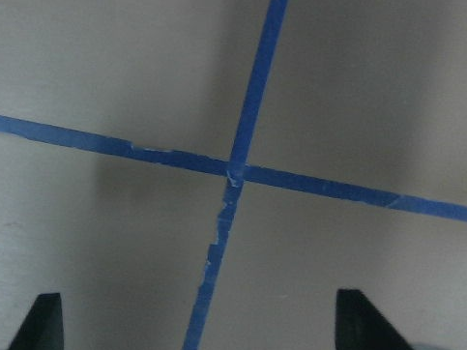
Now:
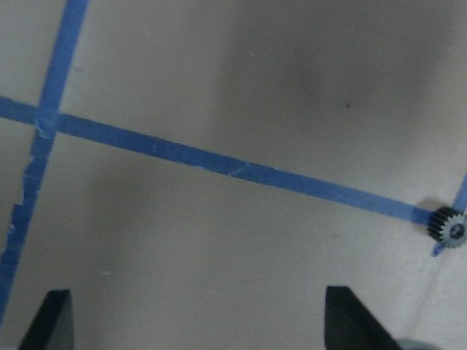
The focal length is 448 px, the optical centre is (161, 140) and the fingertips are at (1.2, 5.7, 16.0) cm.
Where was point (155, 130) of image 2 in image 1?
[324, 173]
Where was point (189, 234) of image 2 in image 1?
[353, 260]
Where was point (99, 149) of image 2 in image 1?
[278, 193]
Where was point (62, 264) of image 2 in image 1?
[248, 292]
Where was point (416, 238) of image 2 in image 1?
out of view
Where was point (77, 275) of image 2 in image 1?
[261, 300]
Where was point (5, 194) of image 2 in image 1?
[202, 236]
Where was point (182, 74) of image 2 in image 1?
[345, 125]
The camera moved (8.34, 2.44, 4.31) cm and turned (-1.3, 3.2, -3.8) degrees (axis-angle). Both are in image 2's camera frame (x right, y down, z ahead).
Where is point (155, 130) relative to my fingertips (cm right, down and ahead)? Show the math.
In image 1: (324, 173)
Lens distortion: small
Corrected for the turn = (324, 173) rotated by (1.3, -3.2, 3.8) degrees = (294, 172)
Shift in x = 294 − 155 = 139 px
Pixels from centre = 294 − 161 = 133 px
Depth = (focal length × move right − pixels from centre × move ahead) ÷ shift = (448 × 8.34 − 133 × 4.31) ÷ 139 = (3736.32 − 573.23) ÷ 139 = 3163.09 ÷ 139 = 22.8 cm
Right of the camera = (x − centre x) × depth ÷ focal length = (155 − 161) × 22.8 ÷ 448 = -0.3 cm
Down from the camera = (y − centre y) × depth ÷ focal length = (130 − 140) × 22.8 ÷ 448 = -0.5 cm
Offset = (right, down, depth) − fingertips = (-0.3, -0.5, 22.8) − (1.2, 5.7, 16.0) = (-1.5, -6.2, 6.8) cm
Between the fingers? no
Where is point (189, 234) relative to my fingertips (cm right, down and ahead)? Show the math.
In image 1: (353, 260)
Lens distortion: small
Corrected for the turn = (353, 260) rotated by (1.3, -3.2, 3.8) degrees = (315, 258)
Shift in x = 315 − 189 = 126 px
Pixels from centre = 315 − 161 = 154 px
Depth = (focal length × move right − pixels from centre × move ahead) ÷ shift = (448 × 8.34 − 154 × 4.31) ÷ 126 = (3736.32 − 663.74) ÷ 126 = 3072.58 ÷ 126 = 24.4 cm
Right of the camera = (x − centre x) × depth ÷ focal length = (189 − 161) × 24.4 ÷ 448 = 1.5 cm
Down from the camera = (y − centre y) × depth ÷ focal length = (234 − 140) × 24.4 ÷ 448 = 5.1 cm
Offset = (right, down, depth) − fingertips = (1.5, 5.1, 24.4) − (1.2, 5.7, 16.0) = (0.3, -0.6, 8.4) cm
Between the fingers? no
